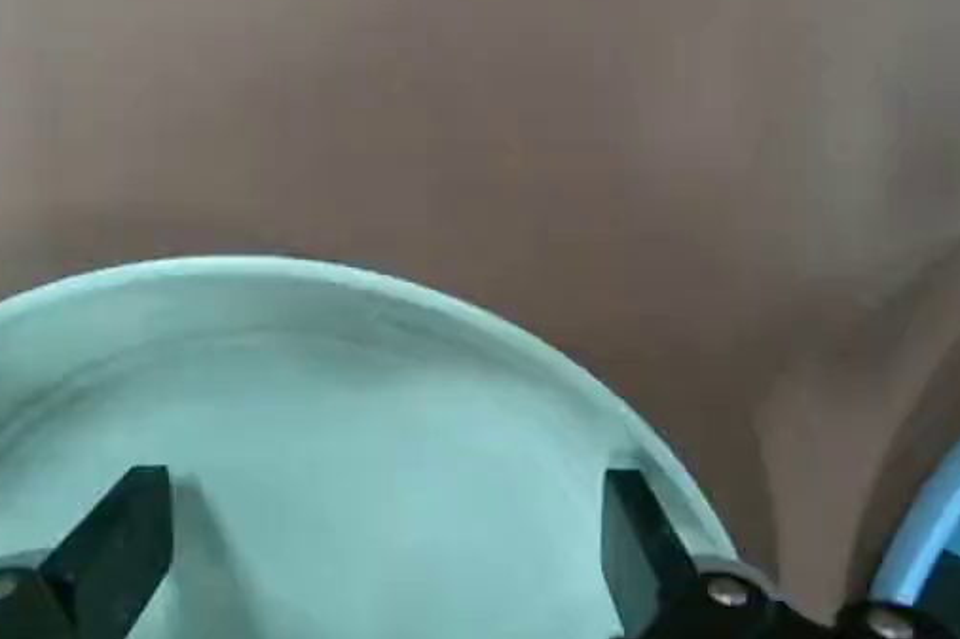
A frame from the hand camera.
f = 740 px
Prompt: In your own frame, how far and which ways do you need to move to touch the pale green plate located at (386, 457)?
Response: 0.1 cm to the left, 0.7 cm up and 0.4 cm back

